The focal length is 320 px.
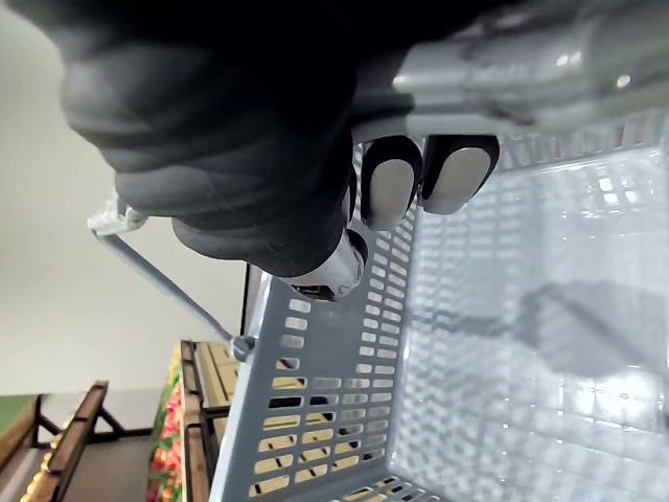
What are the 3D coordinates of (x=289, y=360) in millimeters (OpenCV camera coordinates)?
(-28, 74, 240)

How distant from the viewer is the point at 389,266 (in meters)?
0.325

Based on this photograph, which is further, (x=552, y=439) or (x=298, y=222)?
(x=552, y=439)

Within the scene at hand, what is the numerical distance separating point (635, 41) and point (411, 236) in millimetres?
287

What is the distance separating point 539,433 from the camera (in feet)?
0.760

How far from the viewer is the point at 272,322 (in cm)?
23.7

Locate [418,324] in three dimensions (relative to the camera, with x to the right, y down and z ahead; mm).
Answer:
(94, 62, 318)

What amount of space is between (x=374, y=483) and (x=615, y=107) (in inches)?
12.42

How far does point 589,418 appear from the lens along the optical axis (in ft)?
0.705

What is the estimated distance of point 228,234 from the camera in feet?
0.240

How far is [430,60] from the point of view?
65 millimetres

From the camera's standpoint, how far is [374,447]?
0.307 meters

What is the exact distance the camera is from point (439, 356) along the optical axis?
289 mm

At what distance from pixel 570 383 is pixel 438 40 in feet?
0.858

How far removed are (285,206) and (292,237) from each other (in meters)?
0.011

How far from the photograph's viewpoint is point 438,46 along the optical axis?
0.205 ft

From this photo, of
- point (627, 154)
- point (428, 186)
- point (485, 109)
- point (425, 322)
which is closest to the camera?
point (485, 109)

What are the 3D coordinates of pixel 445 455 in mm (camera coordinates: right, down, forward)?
(100, 161, 264)

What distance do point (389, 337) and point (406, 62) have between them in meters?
0.286

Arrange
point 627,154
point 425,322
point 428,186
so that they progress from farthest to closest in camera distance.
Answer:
point 425,322 > point 627,154 > point 428,186

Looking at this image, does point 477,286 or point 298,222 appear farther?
point 477,286

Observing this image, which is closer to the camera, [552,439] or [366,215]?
[366,215]
